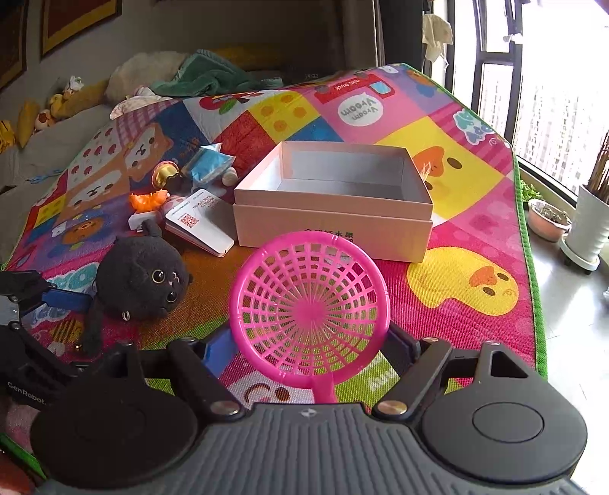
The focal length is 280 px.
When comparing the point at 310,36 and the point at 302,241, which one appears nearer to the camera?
the point at 302,241

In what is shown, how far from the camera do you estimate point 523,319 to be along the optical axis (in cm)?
21.0

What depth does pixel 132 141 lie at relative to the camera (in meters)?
0.55

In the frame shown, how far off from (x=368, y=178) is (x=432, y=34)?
4.120 feet

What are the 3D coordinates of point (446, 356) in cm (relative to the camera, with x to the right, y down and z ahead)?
(4.3, 3.1, 7.9)

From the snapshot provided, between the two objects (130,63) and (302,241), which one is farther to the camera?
(130,63)

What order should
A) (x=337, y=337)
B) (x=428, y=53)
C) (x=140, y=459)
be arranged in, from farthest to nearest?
1. (x=428, y=53)
2. (x=337, y=337)
3. (x=140, y=459)

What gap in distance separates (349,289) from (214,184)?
40.5 cm

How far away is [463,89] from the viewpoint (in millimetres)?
2547

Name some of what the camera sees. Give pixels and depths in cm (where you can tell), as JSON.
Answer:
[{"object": "white booklet", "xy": [198, 221], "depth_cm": 30.4}, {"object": "open pale cardboard box", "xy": [331, 229]}, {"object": "black plush cat", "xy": [141, 282], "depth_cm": 18.6}, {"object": "pink plastic scoop", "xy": [310, 305], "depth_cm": 13.1}, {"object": "blue packet", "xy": [209, 166], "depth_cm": 41.1}]

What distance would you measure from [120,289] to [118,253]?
29mm

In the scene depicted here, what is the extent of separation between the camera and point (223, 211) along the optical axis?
33.7 centimetres

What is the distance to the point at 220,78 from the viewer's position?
33.49 inches

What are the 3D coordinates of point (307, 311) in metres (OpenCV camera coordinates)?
(-0.001, 0.025, 0.130)

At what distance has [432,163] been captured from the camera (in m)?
0.45

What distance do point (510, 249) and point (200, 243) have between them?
0.38 m

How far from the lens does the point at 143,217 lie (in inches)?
13.59

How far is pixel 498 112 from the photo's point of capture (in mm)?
2100
